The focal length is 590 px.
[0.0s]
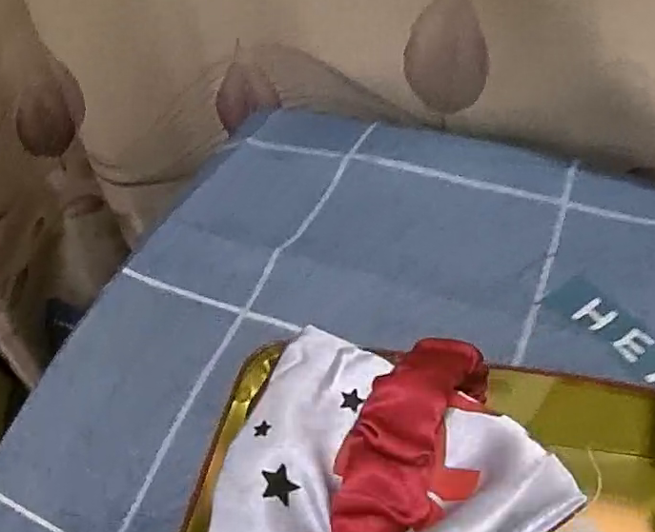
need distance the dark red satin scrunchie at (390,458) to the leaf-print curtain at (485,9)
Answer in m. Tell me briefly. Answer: 0.256 metres
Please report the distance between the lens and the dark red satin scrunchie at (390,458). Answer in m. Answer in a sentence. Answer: I'd say 0.110 metres.
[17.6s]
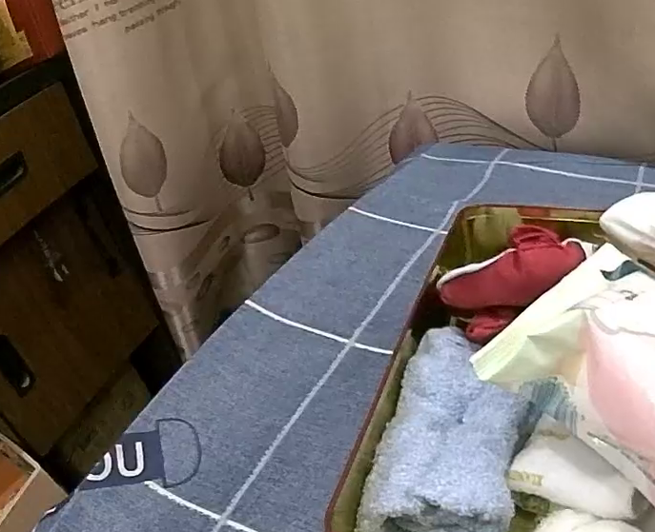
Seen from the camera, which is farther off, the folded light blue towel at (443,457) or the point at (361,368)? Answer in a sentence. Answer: The point at (361,368) is the farther one.
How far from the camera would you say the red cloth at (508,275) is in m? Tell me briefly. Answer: About 0.226 metres.
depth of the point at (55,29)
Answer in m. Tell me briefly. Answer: Estimated at 0.651 metres.
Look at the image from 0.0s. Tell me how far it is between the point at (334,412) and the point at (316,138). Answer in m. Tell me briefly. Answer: 0.266 metres or so.
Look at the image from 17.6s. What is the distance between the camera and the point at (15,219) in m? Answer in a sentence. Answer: Its depth is about 0.664 metres.
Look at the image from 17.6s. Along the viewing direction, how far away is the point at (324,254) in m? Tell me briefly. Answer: Looks like 0.402 metres.
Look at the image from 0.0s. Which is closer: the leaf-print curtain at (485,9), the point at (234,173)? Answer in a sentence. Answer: The leaf-print curtain at (485,9) is closer.
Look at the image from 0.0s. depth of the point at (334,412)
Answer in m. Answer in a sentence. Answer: The point at (334,412) sits about 0.123 metres away.
